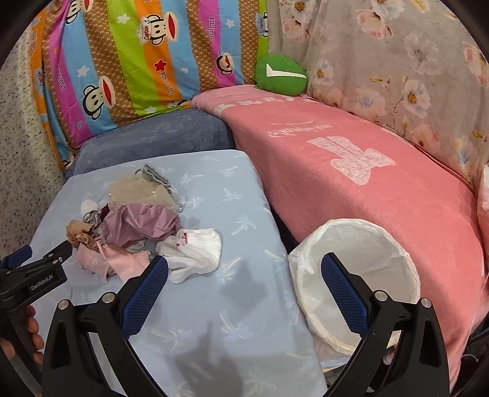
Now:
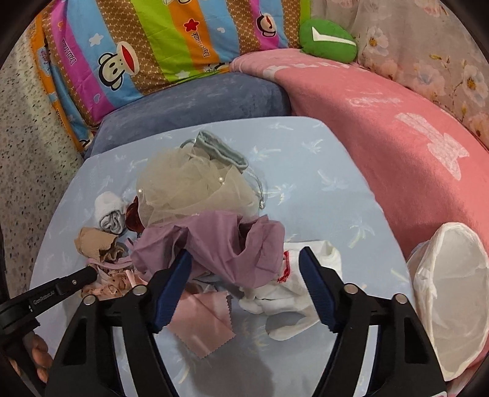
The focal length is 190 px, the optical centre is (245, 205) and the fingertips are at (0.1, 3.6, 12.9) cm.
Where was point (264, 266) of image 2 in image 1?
[158, 227]
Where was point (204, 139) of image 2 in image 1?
[147, 168]
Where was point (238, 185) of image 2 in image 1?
[163, 195]
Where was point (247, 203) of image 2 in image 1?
[168, 206]
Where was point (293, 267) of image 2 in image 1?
[189, 242]
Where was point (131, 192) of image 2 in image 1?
[104, 202]
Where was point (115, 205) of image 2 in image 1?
[94, 207]
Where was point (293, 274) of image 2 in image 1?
[188, 245]
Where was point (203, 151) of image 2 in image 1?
[146, 176]
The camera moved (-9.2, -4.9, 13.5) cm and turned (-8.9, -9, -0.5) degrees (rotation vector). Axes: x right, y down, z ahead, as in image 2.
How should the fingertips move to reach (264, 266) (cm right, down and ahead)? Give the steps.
In image 1: (158, 227)
Lens distortion: too large to triangulate
Depth ≈ 11.9 cm
Right of the camera ≈ 1.2 cm
Down from the camera ≈ 4.0 cm
From the fingertips = (right, down, depth) - fingertips = (1.2, 4.0, 11.9) - (0.1, 3.6, 12.9) = (1.1, 0.4, -1.0) cm
Between the fingers? yes
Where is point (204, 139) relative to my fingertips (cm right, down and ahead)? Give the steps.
In image 1: (147, 168)
Lens distortion: too large to triangulate
Depth ≈ 20.1 cm
Right of the camera ≈ -4.6 cm
Down from the camera ≈ -7.5 cm
From the fingertips = (right, down, depth) - fingertips = (-4.6, -7.5, 20.1) - (0.1, 3.6, 12.9) = (-4.7, -11.1, 7.2) cm
Between the fingers? no
